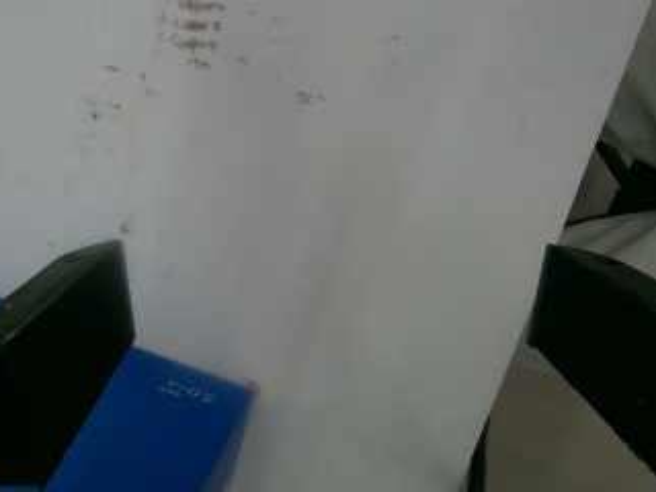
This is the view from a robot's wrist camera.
Query: distance from camera to the blue cardboard box near (x=158, y=431) in inches? Format: JSON
Result: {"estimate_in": 8.8}
Query: Let me know the depth of pixel (x=257, y=56). Report lengths in inches. Format: JSON
Result: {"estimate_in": 10.3}
Query: Please report the distance between the lens and pixel (x=652, y=454). Report lengths in inches. Format: JSON
Result: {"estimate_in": 2.8}
Query: Can you tell how far pixel (x=322, y=148) is from the camera in inches? Format: JSON
Result: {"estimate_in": 10.5}
Query: What's the z-distance of pixel (x=132, y=169) from the camera in inches? Format: JSON
Result: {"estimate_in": 10.9}
